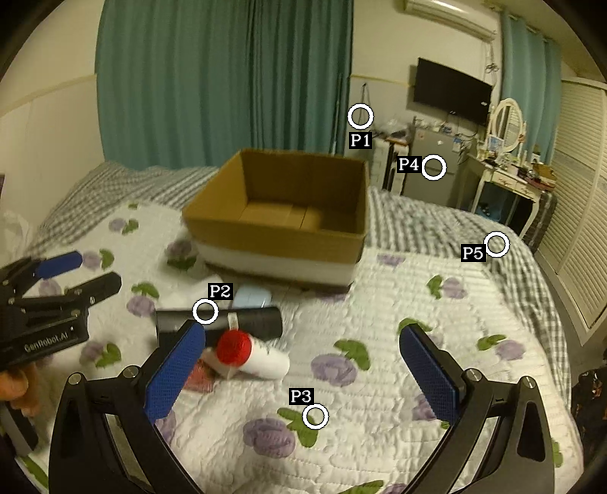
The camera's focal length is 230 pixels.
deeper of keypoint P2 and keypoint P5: keypoint P5
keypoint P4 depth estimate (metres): 1.474
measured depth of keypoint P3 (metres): 0.183
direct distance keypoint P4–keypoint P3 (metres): 1.800
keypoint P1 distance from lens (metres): 1.741
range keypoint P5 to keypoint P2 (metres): 0.513
